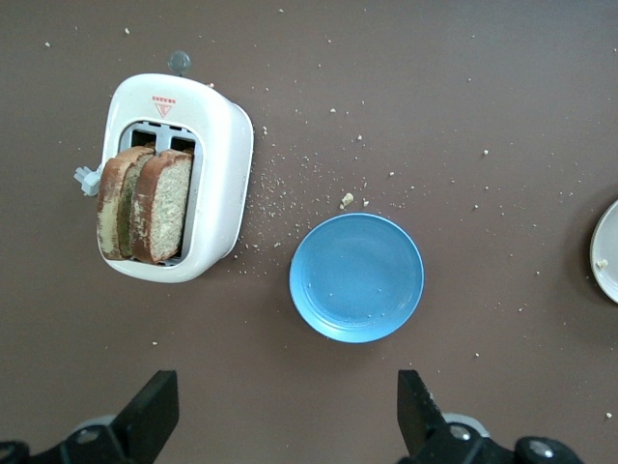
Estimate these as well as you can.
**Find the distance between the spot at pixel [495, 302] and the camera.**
Looks like 0.578 m.

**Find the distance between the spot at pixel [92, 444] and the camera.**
Looks like 0.100 m.

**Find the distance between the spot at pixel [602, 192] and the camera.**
Looks like 0.548 m.

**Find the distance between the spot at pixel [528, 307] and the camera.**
Looks like 0.579 m.

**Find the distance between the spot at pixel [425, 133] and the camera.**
Looks like 0.536 m.

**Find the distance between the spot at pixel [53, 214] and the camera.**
Looks like 0.556 m.

